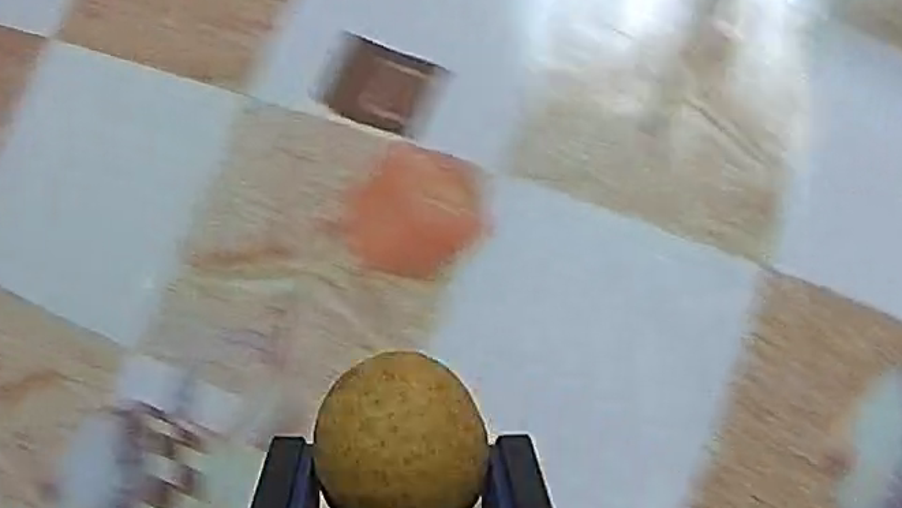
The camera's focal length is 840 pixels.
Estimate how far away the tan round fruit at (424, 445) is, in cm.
11.6
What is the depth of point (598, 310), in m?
0.177
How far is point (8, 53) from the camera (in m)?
0.218
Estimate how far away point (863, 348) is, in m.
0.165
